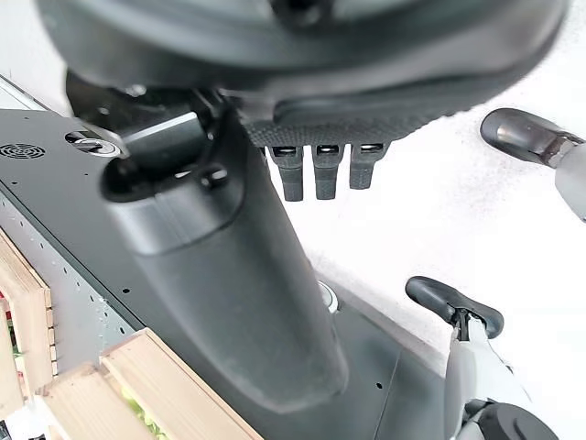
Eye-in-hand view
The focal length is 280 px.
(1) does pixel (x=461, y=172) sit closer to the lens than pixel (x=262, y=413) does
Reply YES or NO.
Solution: NO
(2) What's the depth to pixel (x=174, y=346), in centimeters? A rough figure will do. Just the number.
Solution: 42
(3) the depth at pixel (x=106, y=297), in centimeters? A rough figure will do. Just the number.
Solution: 49
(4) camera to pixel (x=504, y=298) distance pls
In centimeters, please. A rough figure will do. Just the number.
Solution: 55
